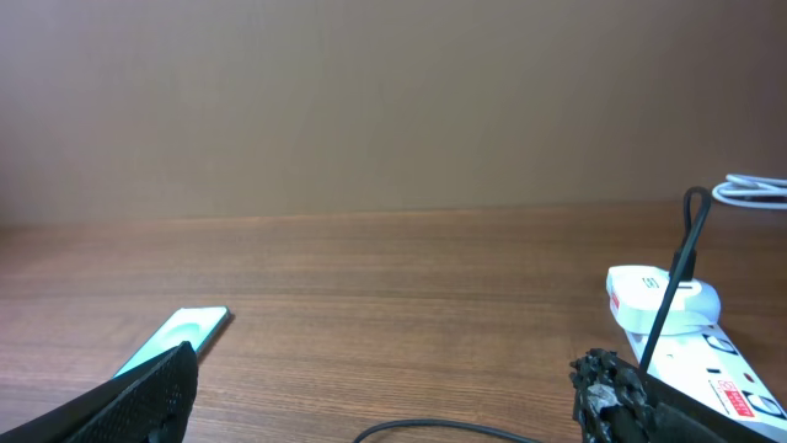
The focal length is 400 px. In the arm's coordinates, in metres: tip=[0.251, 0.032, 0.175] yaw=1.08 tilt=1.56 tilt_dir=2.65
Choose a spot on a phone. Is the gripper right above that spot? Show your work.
Phone: at (192, 326)
Going straight down, the gripper lands: below the picture
Gap right in the picture: about -0.233 m
Gap up in the picture: about 0.260 m
Picture right, in the arm's axes = (cos(yaw), sin(yaw)) = (cos(1.08), sin(1.08)) = (0.471, 0.882)
Picture up, in the arm's axes = (-sin(yaw), cos(yaw)) = (-0.882, 0.471)
Move = gap right * picture right + gap up * picture up = -0.233 * (0.471, 0.882) + 0.260 * (-0.882, 0.471) = (-0.339, -0.083) m
Goal = tip + move = (0.251, 0.032) + (-0.339, -0.083) = (-0.088, -0.051) m
Length of the move = sqrt((-0.339)^2 + (-0.083)^2) = 0.349 m
Lined up (within 0.02 m)? 0.349 >= 0.02, so no
